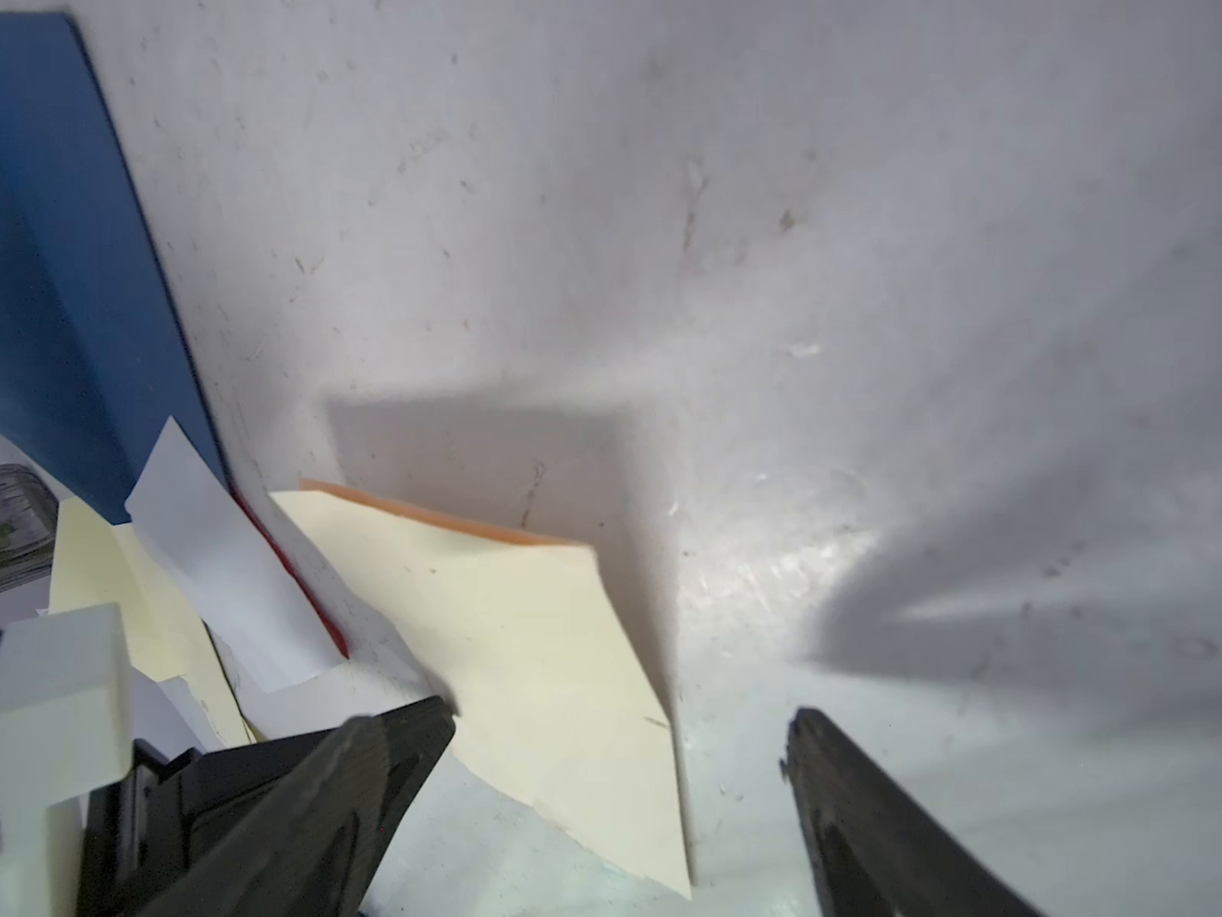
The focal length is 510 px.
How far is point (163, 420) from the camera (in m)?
0.233
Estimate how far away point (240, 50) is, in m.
0.114
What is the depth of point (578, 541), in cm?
12.4
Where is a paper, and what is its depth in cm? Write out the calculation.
Pixel: (203, 542)
Edges: (145, 466), (307, 678)
Span in the image = sqrt((307 - 145)**2 + (678 - 466)**2) = 267 px
True span ~ 13.0 cm
Distance from the camera = focal length * true span / span in the image = 510 * 13.0 / 267 = 24.8 cm
